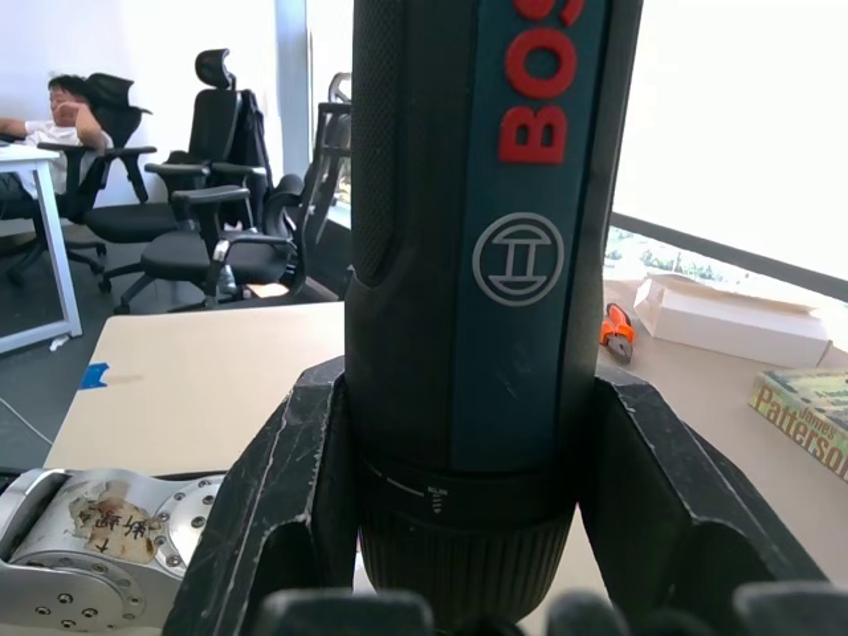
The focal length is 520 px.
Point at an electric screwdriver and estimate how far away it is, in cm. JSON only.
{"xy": [490, 105], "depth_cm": 5.8}
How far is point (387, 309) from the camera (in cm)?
6.7
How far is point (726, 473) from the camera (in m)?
0.061
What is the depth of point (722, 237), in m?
0.880
